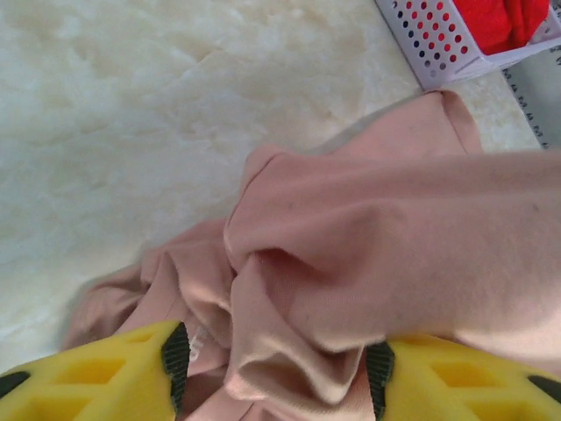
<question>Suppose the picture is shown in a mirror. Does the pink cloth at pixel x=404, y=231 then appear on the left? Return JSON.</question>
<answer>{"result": "yes"}</answer>
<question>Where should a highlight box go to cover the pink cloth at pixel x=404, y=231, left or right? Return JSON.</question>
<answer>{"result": "right"}</answer>
